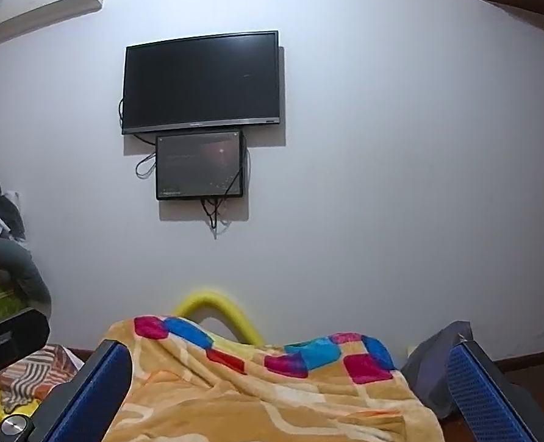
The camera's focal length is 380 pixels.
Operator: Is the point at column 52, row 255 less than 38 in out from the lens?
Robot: No.
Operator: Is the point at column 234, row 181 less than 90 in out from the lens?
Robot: Yes.
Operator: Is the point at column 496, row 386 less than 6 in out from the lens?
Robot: Yes.
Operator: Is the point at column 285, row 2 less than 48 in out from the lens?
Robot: No.
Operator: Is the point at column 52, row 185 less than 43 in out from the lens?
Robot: No.
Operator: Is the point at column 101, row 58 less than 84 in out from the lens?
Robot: Yes.
